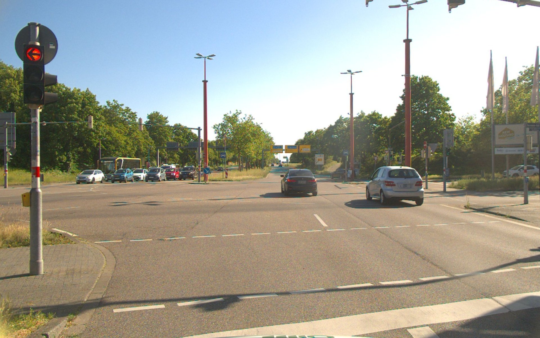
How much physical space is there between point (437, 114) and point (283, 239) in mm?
58840

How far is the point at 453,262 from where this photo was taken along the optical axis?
765 cm

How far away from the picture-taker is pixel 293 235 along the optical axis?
35.0 ft

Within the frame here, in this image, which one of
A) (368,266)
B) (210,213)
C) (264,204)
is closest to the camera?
(368,266)

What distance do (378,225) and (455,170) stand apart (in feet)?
189

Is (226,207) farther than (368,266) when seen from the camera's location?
Yes

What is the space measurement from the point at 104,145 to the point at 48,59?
2829 inches

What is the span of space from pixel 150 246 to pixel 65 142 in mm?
61646

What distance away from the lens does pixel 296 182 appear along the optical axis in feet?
78.9

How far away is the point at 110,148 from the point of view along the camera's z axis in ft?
244

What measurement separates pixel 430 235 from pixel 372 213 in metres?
4.78

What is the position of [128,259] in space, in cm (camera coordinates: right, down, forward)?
(-254, 154, 789)

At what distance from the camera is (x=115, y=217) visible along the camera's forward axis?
14.1 m

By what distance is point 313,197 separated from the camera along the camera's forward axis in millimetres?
23827

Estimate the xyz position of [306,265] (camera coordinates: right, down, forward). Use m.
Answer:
(0.54, 1.55, 7.46)

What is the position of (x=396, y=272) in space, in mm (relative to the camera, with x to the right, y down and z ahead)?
(1852, 1533, 6867)

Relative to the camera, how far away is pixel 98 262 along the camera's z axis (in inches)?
300

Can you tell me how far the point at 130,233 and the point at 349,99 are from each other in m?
46.8

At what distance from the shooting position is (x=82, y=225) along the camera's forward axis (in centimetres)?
1221

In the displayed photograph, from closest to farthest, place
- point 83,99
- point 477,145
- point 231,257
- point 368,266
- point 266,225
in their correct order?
point 368,266, point 231,257, point 266,225, point 83,99, point 477,145

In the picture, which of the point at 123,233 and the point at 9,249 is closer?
the point at 9,249

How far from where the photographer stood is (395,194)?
18763 millimetres

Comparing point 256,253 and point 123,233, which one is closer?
point 256,253
